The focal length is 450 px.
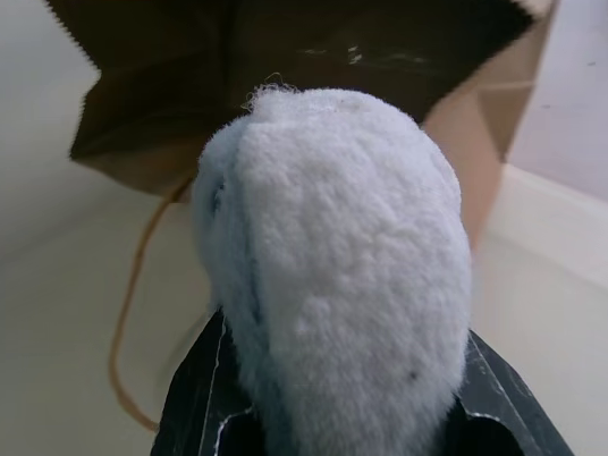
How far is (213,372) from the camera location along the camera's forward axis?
6.2 centimetres

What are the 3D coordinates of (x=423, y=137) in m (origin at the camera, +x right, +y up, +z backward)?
(0.019, 0.014, -0.071)

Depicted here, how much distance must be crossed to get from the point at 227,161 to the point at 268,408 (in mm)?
35

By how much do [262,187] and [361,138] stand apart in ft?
0.053

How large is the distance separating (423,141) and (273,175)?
0.026 meters

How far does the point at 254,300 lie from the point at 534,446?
0.039m

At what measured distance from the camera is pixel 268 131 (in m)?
0.065

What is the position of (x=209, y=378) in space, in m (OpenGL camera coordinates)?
(-0.013, -0.021, -0.061)

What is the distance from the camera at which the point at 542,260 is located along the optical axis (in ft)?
0.698

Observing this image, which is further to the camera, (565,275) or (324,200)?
(565,275)

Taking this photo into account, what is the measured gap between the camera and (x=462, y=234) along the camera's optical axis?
64 millimetres

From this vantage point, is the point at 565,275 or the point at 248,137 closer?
the point at 248,137

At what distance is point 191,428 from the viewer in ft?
0.180

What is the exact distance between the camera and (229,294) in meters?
0.063

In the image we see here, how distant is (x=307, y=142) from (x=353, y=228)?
14mm

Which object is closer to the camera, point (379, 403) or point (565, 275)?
point (379, 403)

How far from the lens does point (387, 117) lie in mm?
70

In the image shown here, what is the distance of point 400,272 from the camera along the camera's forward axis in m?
0.057

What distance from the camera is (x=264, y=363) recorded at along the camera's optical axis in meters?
0.058

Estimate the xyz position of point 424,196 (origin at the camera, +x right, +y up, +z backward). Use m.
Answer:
(0.016, 0.004, -0.062)
